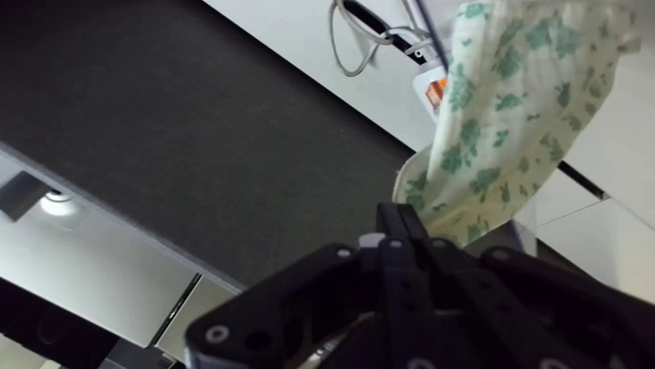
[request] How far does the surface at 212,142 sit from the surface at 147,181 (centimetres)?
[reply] About 11.7 centimetres.
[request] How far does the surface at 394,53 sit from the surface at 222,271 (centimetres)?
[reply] About 43.5 centimetres.
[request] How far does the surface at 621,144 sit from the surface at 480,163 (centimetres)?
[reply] About 56.7 centimetres.
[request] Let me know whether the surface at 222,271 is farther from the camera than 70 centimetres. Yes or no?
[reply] No.
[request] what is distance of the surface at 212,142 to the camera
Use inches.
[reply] About 23.7 inches.
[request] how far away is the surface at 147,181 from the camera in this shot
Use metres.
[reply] About 0.535 metres.
